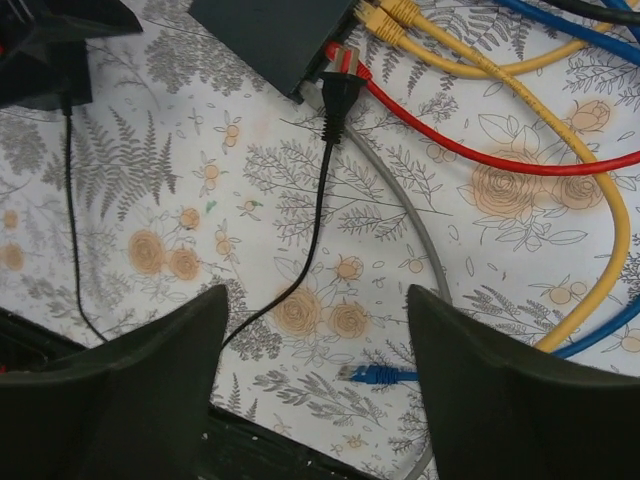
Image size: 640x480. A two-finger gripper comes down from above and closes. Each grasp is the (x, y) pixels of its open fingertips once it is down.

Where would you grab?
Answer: [[377, 350], [383, 392]]

